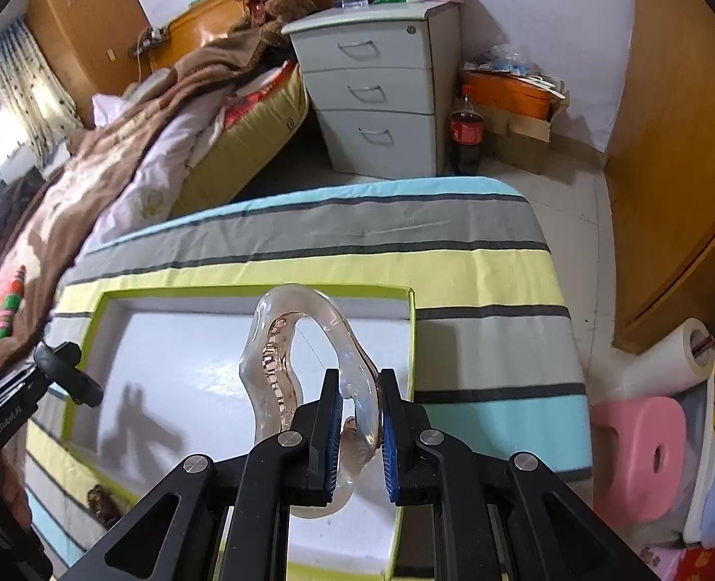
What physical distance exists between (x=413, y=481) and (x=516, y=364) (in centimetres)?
12.1

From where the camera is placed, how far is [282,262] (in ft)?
0.740

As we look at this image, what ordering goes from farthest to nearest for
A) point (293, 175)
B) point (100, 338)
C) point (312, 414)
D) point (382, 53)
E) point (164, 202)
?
point (293, 175), point (382, 53), point (164, 202), point (100, 338), point (312, 414)

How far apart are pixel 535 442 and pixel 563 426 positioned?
2.0 cm

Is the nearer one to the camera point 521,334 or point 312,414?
point 312,414

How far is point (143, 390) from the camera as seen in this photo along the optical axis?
0.187 metres

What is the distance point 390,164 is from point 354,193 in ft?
2.478

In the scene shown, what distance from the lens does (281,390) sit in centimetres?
11.5

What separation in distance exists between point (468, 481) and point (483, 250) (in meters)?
0.169

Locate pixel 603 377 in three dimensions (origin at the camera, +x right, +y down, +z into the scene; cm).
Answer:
(59.5, 20.2, 54.0)

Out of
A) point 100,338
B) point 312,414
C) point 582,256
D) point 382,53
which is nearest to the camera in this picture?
point 312,414

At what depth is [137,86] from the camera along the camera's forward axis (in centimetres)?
119.5

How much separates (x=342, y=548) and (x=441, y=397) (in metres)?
0.101

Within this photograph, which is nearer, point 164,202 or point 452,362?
point 452,362

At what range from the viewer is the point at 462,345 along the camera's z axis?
16.8cm

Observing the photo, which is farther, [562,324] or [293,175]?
[293,175]

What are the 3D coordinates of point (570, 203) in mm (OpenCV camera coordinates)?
(706, -298, 813)

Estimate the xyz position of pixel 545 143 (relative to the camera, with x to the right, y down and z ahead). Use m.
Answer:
(0.587, -0.468, 0.750)

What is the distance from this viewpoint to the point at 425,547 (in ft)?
0.373

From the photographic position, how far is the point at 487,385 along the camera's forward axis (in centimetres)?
15.3

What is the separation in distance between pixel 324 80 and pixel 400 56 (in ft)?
0.810

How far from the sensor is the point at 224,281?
9.00 inches

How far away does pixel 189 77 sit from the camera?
0.666 meters
